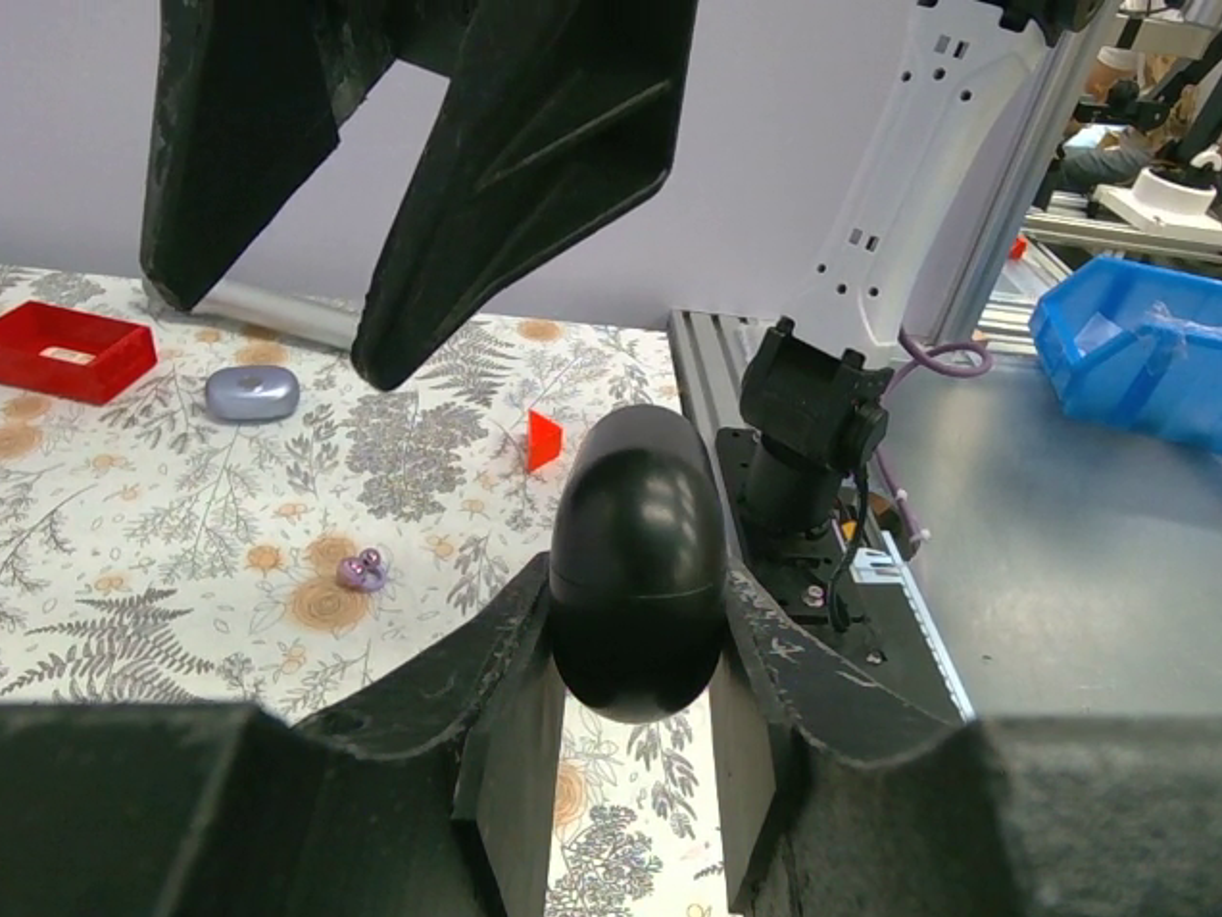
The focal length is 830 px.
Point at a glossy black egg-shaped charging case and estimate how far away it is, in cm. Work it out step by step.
Pixel: (636, 558)
Edges: (550, 563), (725, 563)
Size in the image = 725 - 550 = 175 px
Real size ≈ 2.3 cm
Distance from the camera = focal length * real size / size in the image = 830 * 2.3 / 175 = 10.9 cm
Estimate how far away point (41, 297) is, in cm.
68.3
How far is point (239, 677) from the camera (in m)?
0.430
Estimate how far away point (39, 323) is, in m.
0.616
